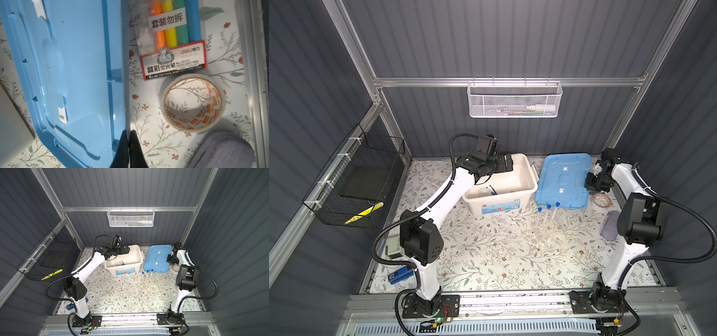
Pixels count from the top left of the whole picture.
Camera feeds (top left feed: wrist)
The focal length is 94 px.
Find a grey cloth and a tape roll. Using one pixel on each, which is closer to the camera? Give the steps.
Grey cloth: pixel (225, 149), depth ≈ 13.9 cm
Tape roll: pixel (192, 102), depth ≈ 16.5 cm
Depths: 13.9 < 16.5
Closer to the camera: grey cloth
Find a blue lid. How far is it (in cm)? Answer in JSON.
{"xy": [73, 72], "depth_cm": 11.6}
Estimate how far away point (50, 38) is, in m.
0.121
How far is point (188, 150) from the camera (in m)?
0.182
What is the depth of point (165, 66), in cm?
14.5
